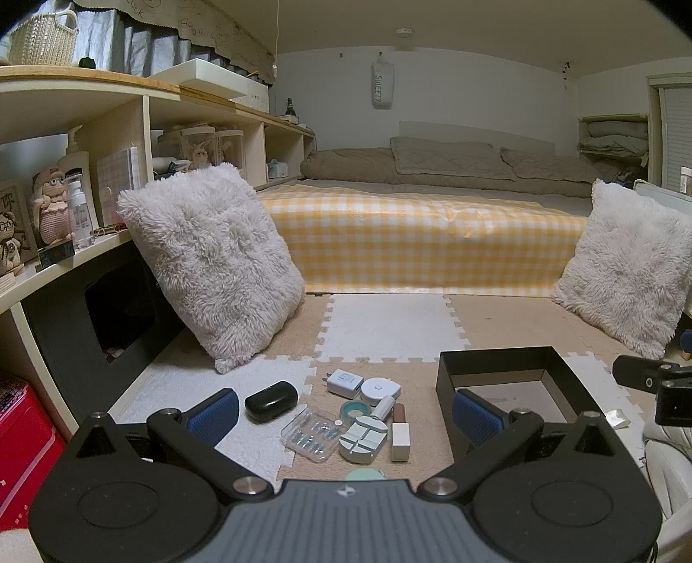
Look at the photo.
i need the depth for the black case at (271, 394)
(A) 12.7 centimetres (B) 44.5 centimetres (C) 23.8 centimetres
(B)

Give me the depth of the floor mat at (389, 321).
(A) 69.5 centimetres (B) 47.5 centimetres
(A)

whats closer to the camera the bed at (424, 243) or the spot at pixel (332, 457)
(A) the bed at (424, 243) (B) the spot at pixel (332, 457)
(B)

Report the point-to-point distance between the floor mat at (389, 321) and the bed at (424, 243).
(A) 35.5 centimetres (B) 20.7 centimetres
(B)

Measure how far the spot at pixel (404, 232) and the black case at (271, 394) are from each other.
(A) 99.8 centimetres (B) 47.7 centimetres (C) 22.8 centimetres
(B)

